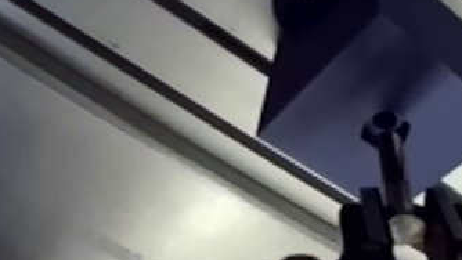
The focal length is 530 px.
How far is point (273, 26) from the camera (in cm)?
25.8
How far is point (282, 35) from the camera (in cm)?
25.7
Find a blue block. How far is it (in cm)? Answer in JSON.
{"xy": [381, 53], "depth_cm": 18.5}
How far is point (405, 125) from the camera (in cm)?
20.5
